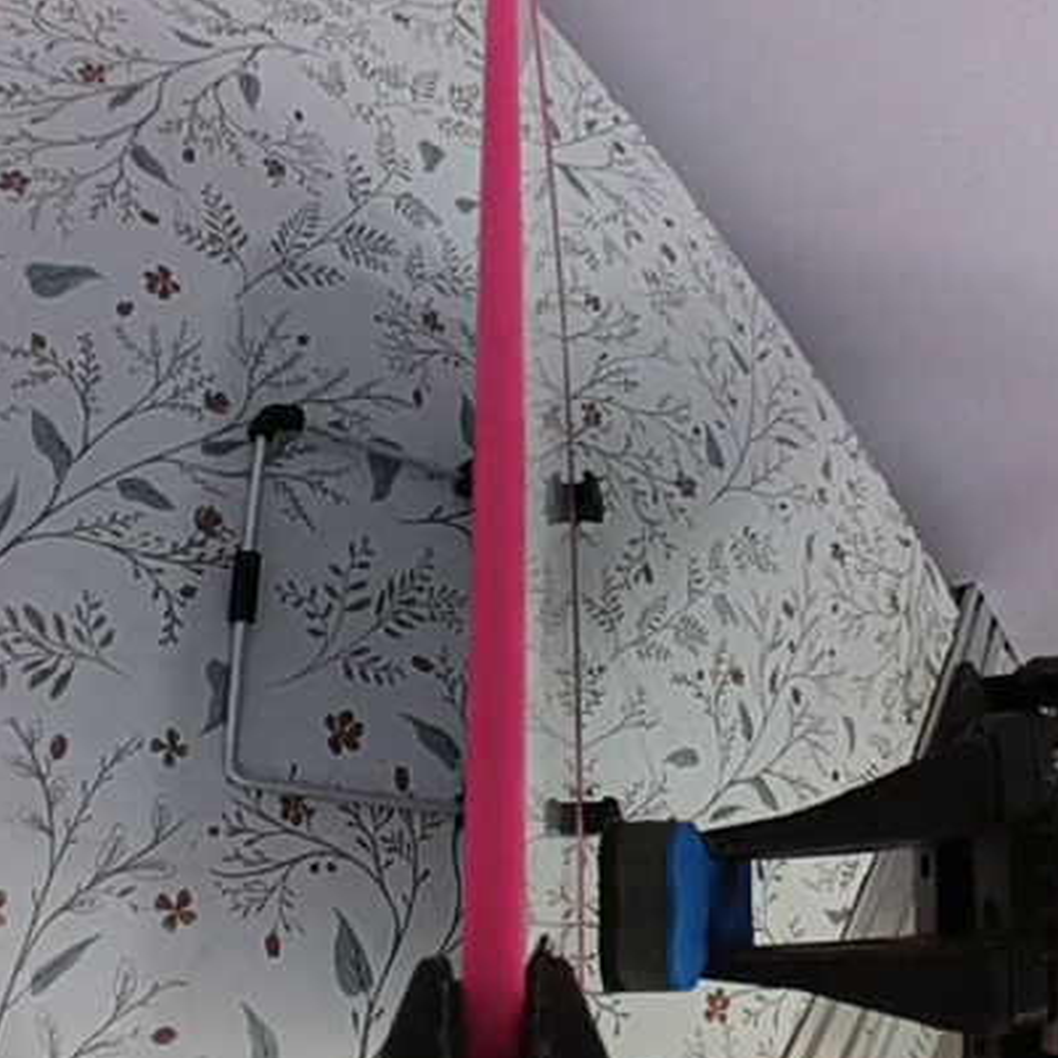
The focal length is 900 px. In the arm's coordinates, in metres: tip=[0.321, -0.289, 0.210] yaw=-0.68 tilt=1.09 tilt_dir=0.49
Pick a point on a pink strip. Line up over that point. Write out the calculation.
Pink strip: pixel (493, 892)
Where the gripper would land: (93, 967)
Offset right in the picture ≈ -0.010 m (measured in the arm's xy plane; from this camera angle, the point appears right of the landing spot)
Offset up in the picture ≈ 0.010 m
Picture right, in the arm's axes = (cos(yaw), sin(yaw)) = (cos(-0.68), sin(-0.68)) = (0.778, -0.629)
Picture up, in the arm's axes = (-sin(yaw), cos(yaw)) = (0.629, 0.778)
Move = offset right × picture right + offset up × picture up = -0.010 × (0.778, -0.629) + 0.010 × (0.629, 0.778) = (-0.001, 0.014) m
Goal = tip + move = (0.321, -0.289) + (-0.001, 0.014) = (0.320, -0.275) m
Length of the move = √((-0.001)² + 0.014²) = 0.014 m
Lined up before moving (within 0.02 m)? 0.014 < 0.02, so yes
